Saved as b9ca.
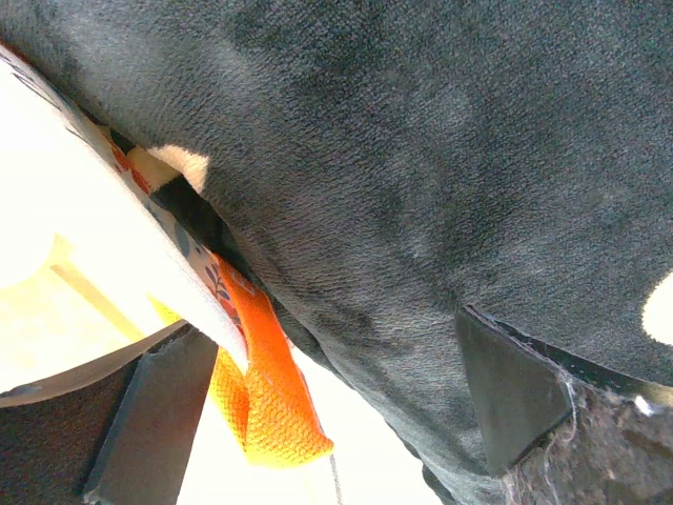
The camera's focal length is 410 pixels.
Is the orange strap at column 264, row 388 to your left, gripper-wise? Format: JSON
{"answer": true}
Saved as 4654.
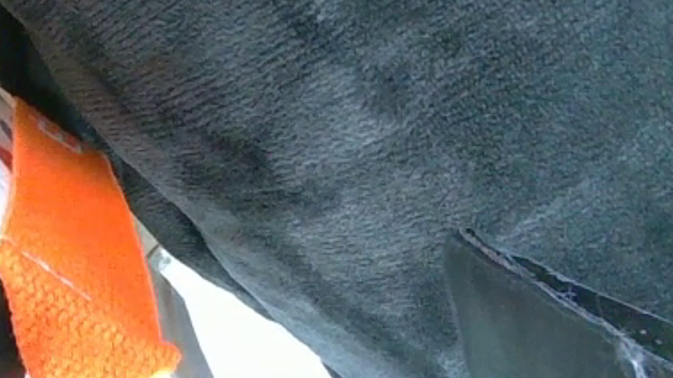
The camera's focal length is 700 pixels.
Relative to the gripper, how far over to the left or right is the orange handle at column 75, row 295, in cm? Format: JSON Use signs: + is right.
{"right_cm": -3.1}
